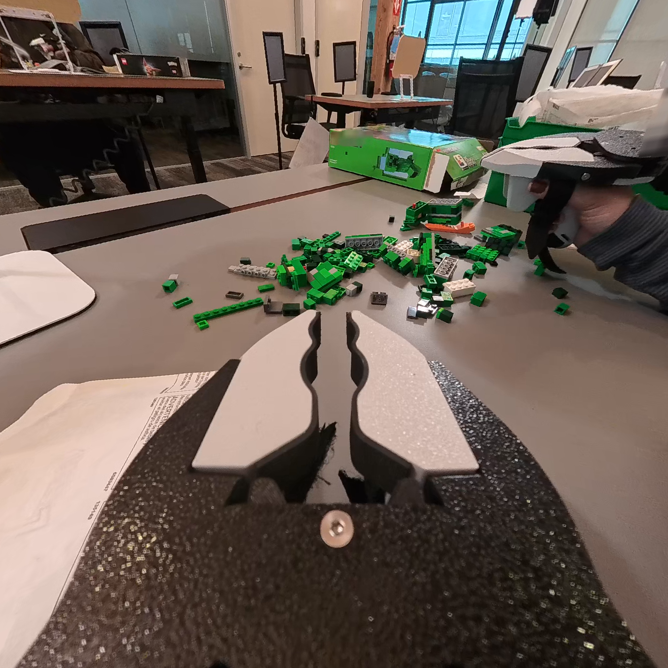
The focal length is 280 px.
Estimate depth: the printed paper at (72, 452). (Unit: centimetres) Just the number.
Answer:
14.2
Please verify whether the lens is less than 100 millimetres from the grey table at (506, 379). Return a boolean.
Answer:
false
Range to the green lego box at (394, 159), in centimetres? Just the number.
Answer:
58.1
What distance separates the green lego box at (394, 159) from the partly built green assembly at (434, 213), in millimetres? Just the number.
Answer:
232
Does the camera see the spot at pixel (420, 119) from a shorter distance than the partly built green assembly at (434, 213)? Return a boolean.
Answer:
false
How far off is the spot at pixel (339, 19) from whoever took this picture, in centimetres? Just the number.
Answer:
373.6
